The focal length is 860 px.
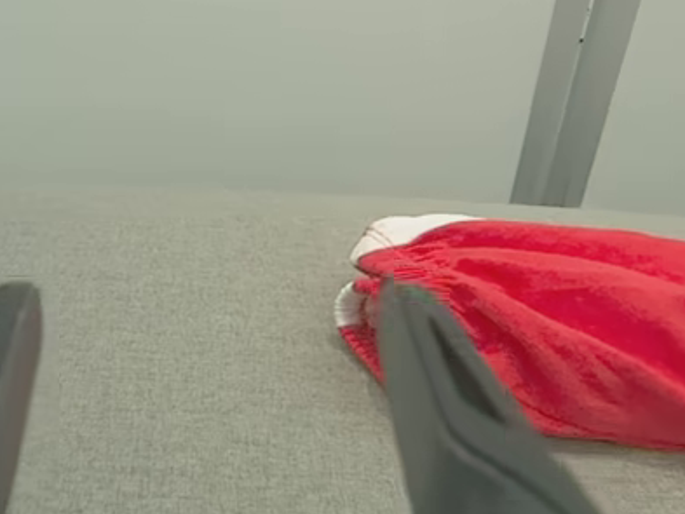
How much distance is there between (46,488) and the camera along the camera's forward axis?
278 mm

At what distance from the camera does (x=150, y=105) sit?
2.610 ft

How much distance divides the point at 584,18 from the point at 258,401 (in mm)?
611

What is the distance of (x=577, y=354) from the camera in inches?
12.58

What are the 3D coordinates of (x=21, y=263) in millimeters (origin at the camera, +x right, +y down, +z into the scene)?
(-160, 3, 407)

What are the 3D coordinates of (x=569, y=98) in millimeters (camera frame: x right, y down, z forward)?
(209, -150, 858)

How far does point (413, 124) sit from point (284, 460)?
1.897ft

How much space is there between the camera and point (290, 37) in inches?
30.97

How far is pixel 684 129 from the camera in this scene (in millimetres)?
886

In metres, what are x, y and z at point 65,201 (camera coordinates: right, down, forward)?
(-0.164, -0.034, 0.488)

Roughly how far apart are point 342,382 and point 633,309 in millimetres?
111

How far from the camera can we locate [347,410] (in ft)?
1.105

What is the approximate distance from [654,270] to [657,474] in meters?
0.095

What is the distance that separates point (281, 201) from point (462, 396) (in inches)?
17.14

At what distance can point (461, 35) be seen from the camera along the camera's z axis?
810 mm

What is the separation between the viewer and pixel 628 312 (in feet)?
1.114

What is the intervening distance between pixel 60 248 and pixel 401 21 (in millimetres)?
466

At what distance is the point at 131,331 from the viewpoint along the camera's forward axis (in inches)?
14.38
